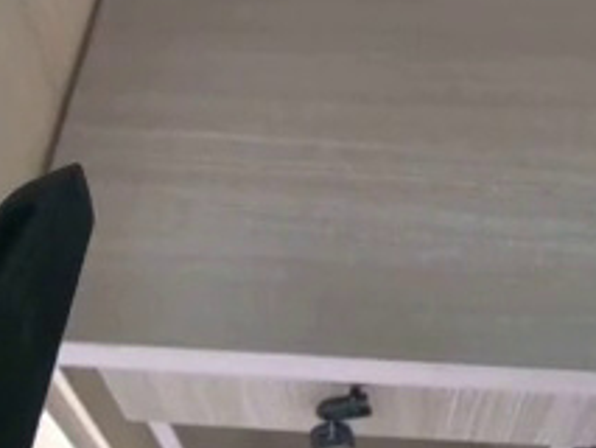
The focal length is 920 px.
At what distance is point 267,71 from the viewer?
55.0 cm

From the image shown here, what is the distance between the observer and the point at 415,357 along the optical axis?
1.458 ft

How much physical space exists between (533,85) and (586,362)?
0.177 metres

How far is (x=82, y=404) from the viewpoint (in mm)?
601

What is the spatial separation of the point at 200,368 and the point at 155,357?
23mm

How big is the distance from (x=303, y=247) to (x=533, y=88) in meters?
0.170

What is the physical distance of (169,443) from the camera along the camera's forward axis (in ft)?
2.213

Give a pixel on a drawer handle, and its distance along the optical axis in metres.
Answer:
(342, 415), 0.489 metres

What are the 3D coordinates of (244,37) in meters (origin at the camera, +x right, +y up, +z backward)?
(-0.032, 0.111, -0.565)

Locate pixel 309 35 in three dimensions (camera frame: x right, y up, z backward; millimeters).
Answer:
(6, 113, -565)

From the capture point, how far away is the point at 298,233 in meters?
0.487

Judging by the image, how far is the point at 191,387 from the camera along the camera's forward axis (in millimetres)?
523

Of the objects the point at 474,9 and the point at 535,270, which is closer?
the point at 535,270

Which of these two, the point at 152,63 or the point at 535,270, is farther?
the point at 152,63

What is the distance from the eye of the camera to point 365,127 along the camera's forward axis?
524mm

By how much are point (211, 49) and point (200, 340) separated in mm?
192

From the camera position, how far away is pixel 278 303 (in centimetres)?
46.4
